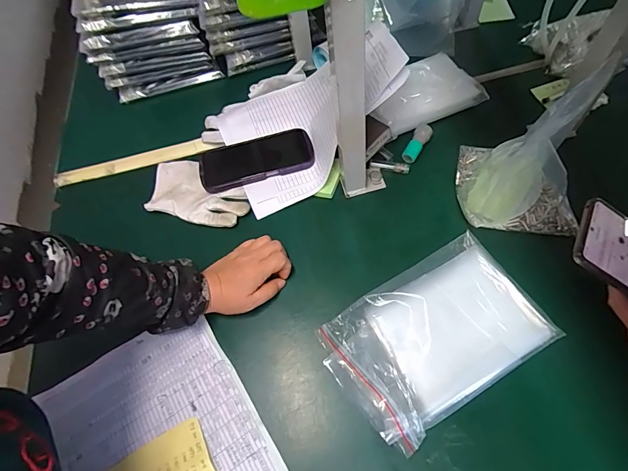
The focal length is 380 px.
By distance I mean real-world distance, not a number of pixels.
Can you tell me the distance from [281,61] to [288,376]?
0.581m

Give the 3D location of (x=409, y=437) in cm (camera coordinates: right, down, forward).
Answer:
(9.6, 20.2, 37.2)

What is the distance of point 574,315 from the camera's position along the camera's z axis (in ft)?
2.124

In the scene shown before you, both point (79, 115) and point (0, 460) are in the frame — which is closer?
point (0, 460)

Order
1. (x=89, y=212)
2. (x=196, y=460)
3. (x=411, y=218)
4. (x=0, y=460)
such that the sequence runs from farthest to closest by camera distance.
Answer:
(x=89, y=212) > (x=411, y=218) > (x=196, y=460) > (x=0, y=460)

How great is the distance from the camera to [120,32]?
635 mm

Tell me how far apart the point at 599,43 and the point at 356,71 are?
1.006ft

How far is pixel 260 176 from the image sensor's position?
0.562 metres

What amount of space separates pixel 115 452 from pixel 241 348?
167 millimetres

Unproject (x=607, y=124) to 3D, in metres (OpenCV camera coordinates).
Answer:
(0.477, -0.180, 0.598)

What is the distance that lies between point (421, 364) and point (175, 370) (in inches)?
11.13

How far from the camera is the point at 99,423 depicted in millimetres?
425

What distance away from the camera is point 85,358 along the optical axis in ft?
1.491

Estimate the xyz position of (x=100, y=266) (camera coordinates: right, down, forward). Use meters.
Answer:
(-0.188, 0.027, 0.335)

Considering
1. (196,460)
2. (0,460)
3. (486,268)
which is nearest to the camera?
(0,460)

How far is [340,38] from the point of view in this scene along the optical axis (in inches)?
13.28

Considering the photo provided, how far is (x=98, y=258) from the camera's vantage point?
341 mm

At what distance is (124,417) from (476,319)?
41.1 centimetres

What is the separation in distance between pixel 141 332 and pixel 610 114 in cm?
76.9

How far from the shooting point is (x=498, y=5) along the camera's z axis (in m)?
0.780

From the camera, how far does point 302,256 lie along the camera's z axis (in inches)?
19.65

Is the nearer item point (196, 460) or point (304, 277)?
point (196, 460)

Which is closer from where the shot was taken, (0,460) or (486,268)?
(0,460)
